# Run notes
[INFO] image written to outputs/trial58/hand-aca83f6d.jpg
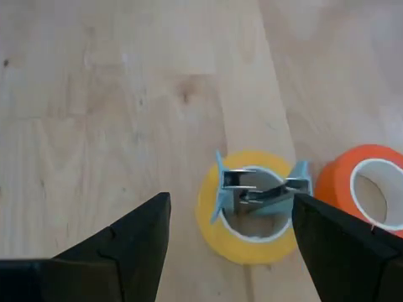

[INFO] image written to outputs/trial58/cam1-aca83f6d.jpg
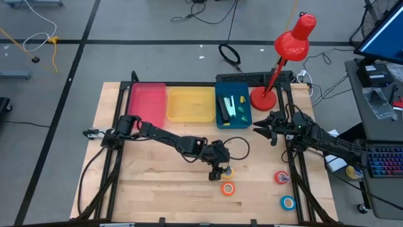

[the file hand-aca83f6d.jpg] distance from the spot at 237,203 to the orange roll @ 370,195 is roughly 10 centimeters
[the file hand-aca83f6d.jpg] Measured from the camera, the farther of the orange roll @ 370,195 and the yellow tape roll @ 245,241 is the orange roll.
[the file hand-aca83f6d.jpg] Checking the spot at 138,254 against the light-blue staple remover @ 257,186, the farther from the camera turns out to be the light-blue staple remover @ 257,186.
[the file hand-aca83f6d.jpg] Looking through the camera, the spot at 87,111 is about 19 centimeters away.
